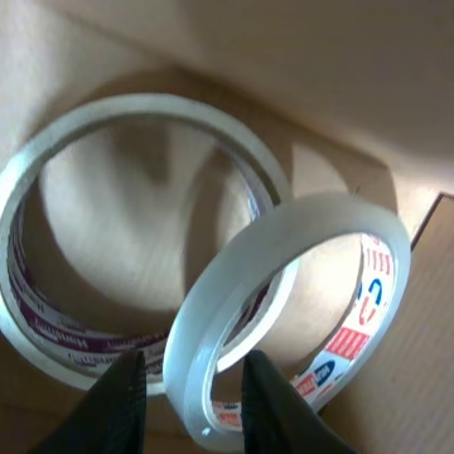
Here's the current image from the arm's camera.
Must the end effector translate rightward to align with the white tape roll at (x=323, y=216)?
yes

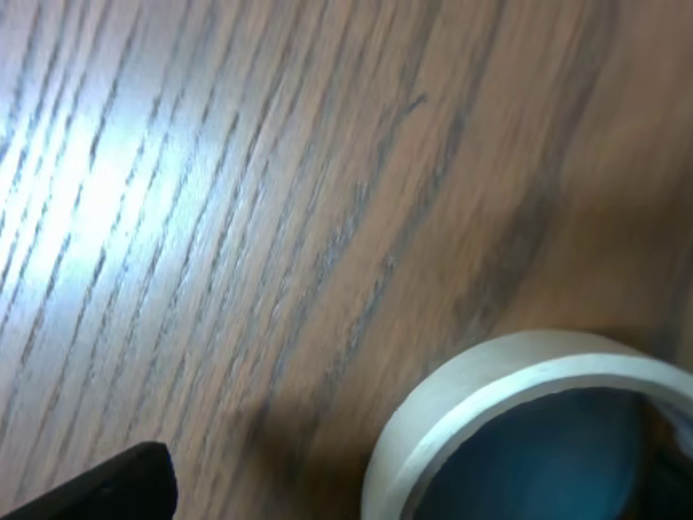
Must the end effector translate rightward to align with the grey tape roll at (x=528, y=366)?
yes

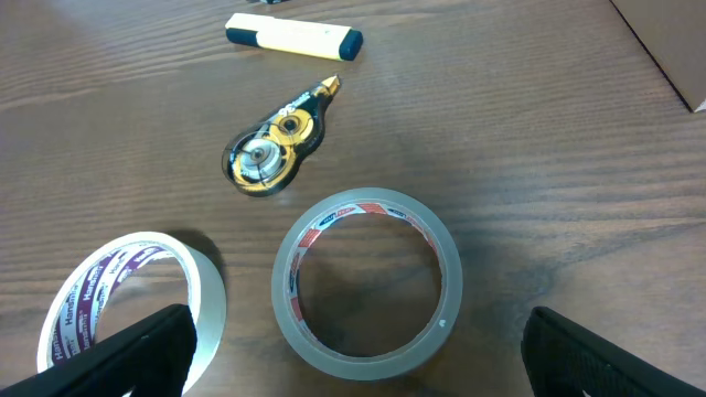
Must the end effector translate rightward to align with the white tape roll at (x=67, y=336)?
no

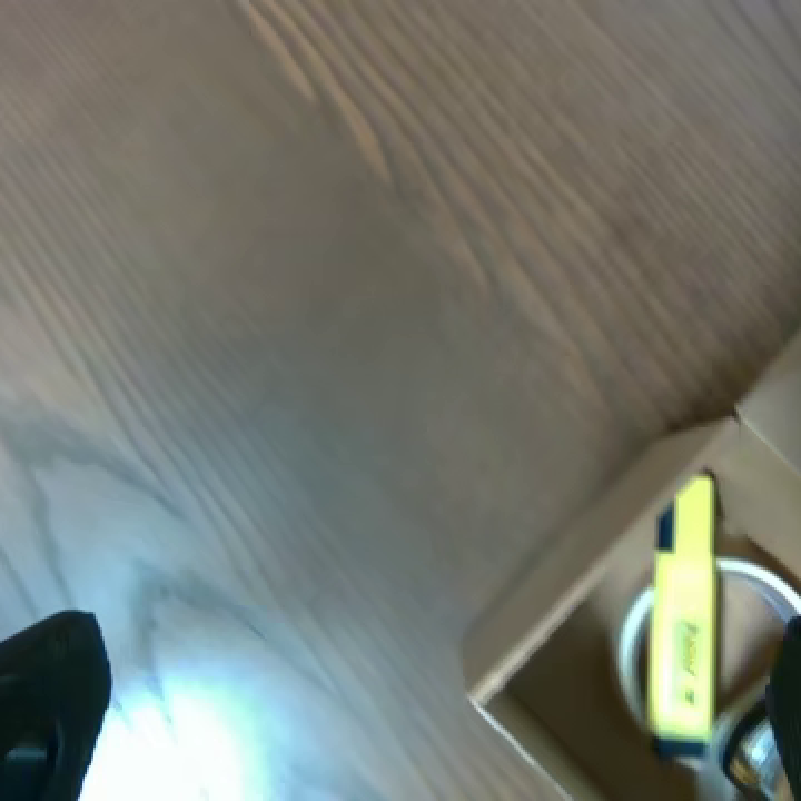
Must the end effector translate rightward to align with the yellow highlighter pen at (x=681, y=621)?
yes

